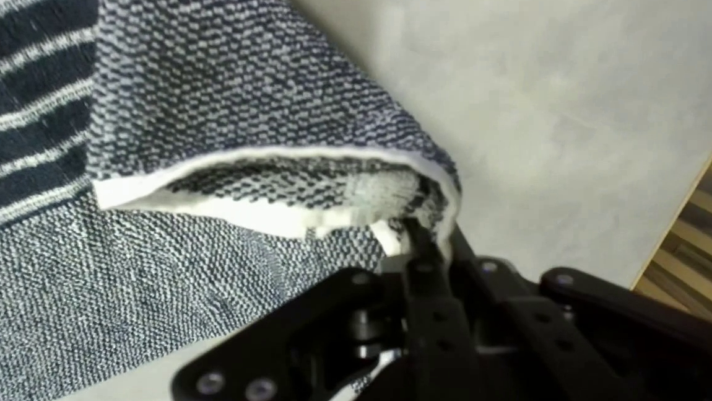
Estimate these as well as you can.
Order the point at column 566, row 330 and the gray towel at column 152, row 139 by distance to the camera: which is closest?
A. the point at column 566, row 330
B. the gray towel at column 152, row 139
A
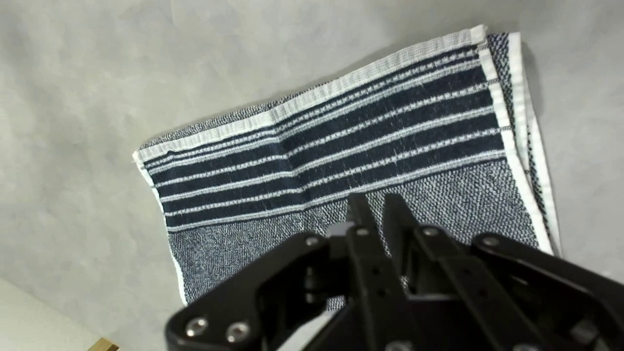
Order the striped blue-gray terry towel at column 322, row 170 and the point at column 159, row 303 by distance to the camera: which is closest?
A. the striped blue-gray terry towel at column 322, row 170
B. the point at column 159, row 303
A
